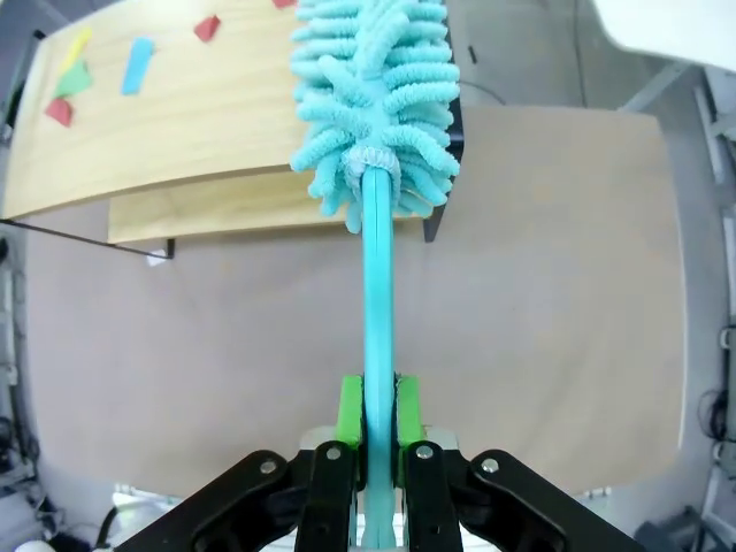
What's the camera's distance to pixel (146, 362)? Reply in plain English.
Looks like 0.601 m.

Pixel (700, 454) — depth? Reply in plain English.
About 1.298 m.

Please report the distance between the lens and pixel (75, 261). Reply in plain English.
That's 0.624 m.

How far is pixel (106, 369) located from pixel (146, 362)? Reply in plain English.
Around 0.095 m, point to point.

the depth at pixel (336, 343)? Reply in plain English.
0.578 m or so.

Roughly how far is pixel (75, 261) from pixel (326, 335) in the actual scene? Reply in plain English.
My estimate is 0.491 m.

